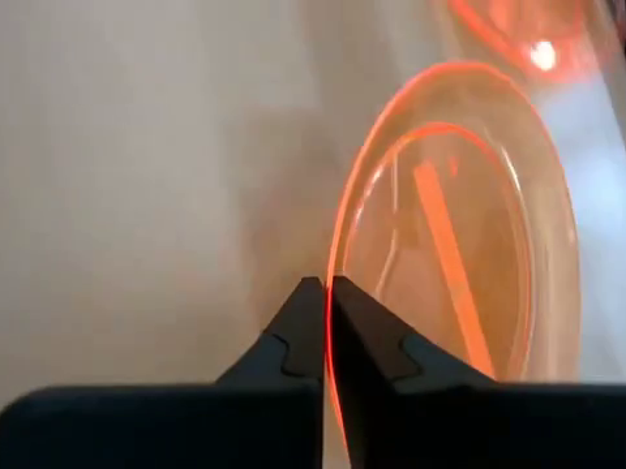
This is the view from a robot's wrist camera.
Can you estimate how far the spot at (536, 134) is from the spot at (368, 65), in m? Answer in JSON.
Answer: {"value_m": 0.100}
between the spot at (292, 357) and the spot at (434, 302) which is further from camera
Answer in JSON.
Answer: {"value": "spot at (434, 302)"}
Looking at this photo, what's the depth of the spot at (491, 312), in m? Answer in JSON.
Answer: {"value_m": 0.187}
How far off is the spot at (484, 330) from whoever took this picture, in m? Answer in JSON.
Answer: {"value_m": 0.184}
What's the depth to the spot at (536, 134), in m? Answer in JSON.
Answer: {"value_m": 0.226}
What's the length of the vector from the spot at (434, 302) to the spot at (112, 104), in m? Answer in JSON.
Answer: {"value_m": 0.142}
